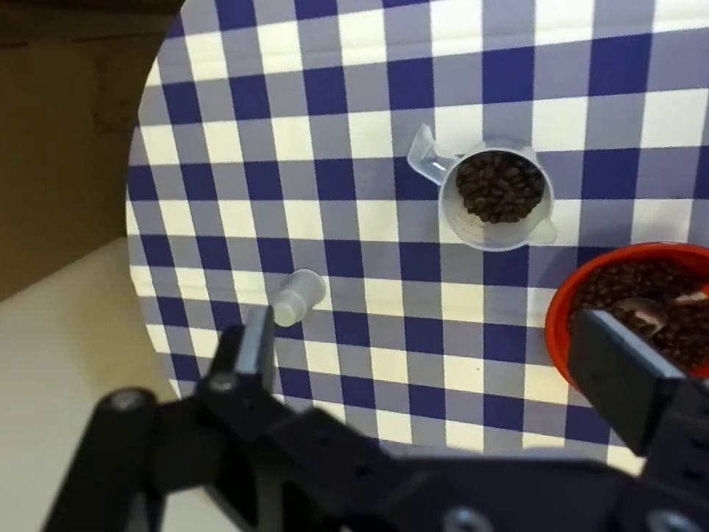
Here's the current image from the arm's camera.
I'd like the distance from the camera to the spot at pixel (24,152).
1.089 m.

How far do you reckon the spot at pixel (42,49) is from the spot at pixel (152,41)?
0.340 m.

Could you estimate how far the spot at pixel (152,41) is from the camera?
1.304 m.

what is distance of the spot at pixel (386,405) to the camera
0.648 m.

Give me the depth of the spot at pixel (493,483).
0.091 m.

